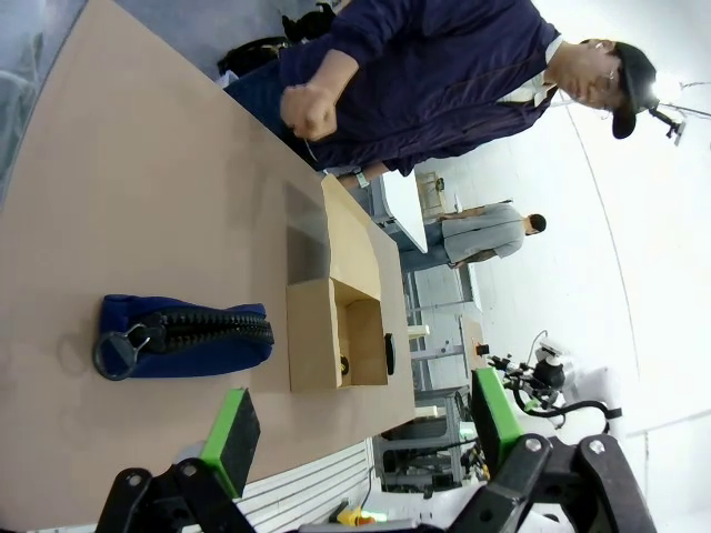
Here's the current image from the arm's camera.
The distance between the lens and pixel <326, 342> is 0.63 m.
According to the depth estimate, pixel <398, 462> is 2.76 m from the camera.
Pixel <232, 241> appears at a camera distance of 0.57 m.
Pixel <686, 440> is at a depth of 2.85 m.
